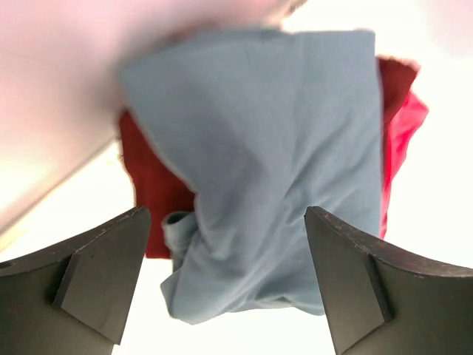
**Determine the axial distance between the fingertips and the maroon shirt at pixel (151,192). Use mm. Roughly is fine.**
67

**State whether the maroon shirt at pixel (151,192) appears left or right of the gripper.**
left

